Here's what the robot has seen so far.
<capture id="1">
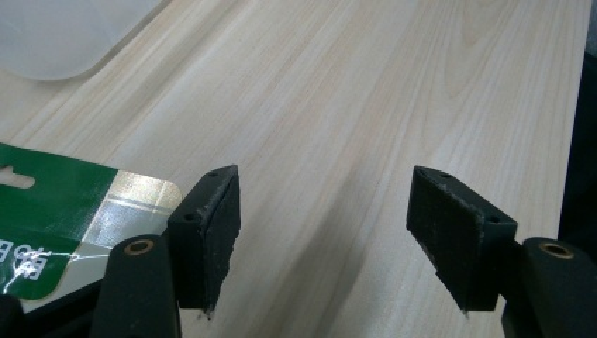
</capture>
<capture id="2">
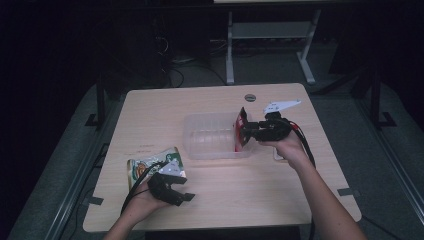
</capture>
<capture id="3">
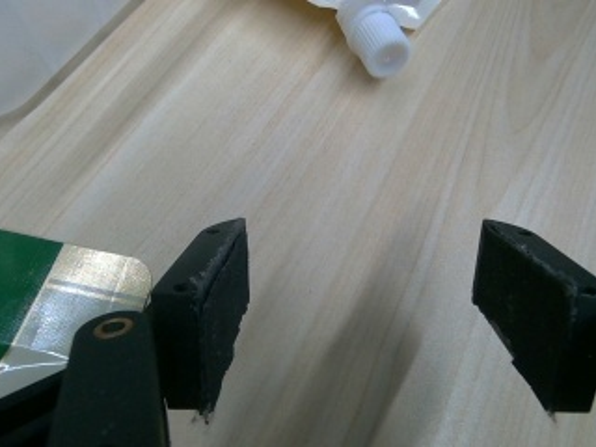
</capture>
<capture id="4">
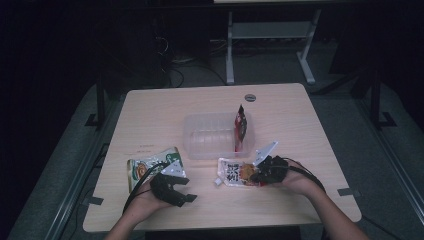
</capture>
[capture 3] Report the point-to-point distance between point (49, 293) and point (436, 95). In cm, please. 14.8
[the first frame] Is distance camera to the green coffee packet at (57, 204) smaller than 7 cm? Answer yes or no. No.
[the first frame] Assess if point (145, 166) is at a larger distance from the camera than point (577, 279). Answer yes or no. Yes.
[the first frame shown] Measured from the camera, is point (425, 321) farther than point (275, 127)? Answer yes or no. No.
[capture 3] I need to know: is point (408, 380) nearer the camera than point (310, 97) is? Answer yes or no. Yes.
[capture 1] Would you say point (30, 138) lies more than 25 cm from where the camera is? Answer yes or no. No.
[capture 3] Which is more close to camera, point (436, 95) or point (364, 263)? point (364, 263)
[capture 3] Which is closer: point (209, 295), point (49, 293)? point (209, 295)
